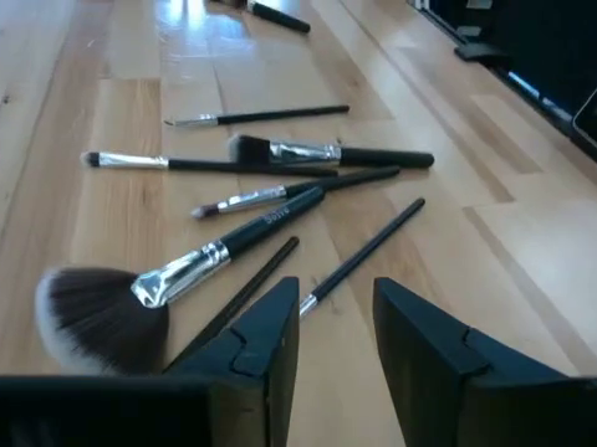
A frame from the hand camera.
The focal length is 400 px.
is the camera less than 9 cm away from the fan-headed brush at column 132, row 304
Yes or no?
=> no
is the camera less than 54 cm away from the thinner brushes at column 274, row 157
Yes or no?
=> yes
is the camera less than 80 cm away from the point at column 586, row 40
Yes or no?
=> yes
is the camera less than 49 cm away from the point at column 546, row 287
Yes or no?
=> yes
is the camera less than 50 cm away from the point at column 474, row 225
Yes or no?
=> yes
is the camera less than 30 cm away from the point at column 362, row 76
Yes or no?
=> no
